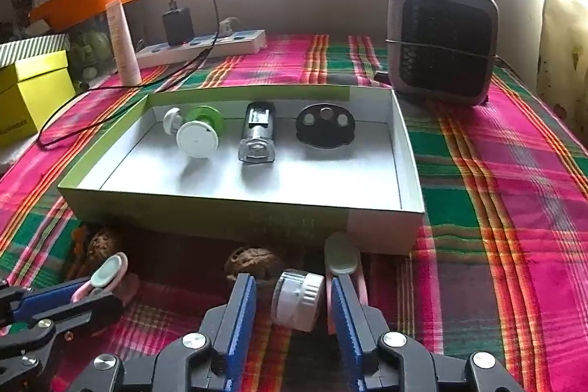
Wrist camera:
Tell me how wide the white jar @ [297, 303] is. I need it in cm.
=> 2.1 cm
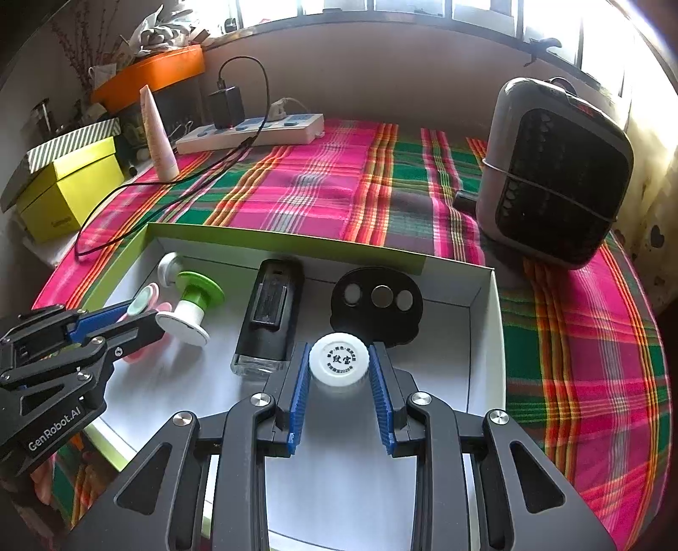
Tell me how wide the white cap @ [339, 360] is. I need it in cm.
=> 2.6 cm
